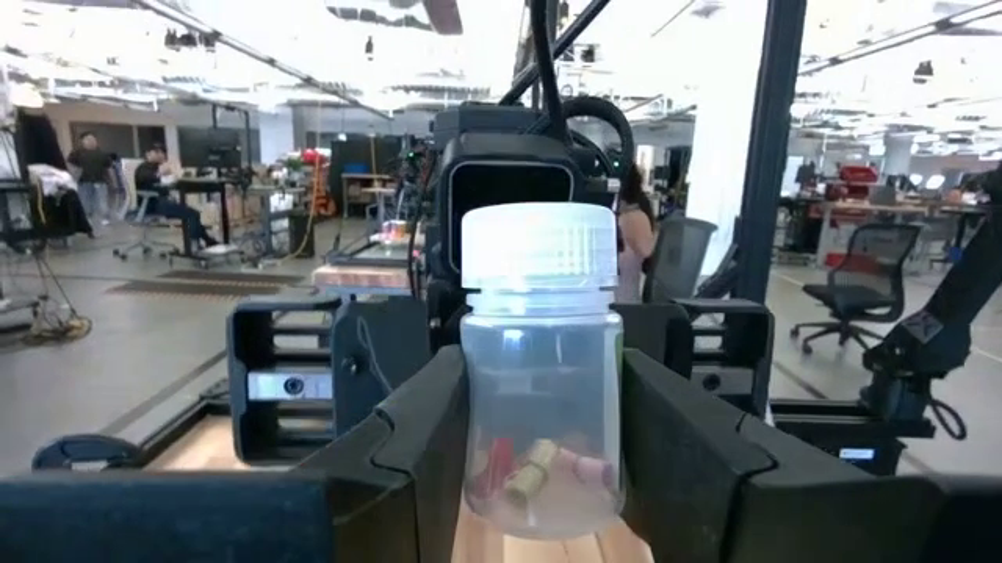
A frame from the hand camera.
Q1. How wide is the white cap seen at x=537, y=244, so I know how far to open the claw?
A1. Approximately 16 mm.

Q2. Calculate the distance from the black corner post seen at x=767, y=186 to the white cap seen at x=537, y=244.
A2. About 624 mm, straight-line.

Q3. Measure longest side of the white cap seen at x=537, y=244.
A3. Roughly 31 mm.

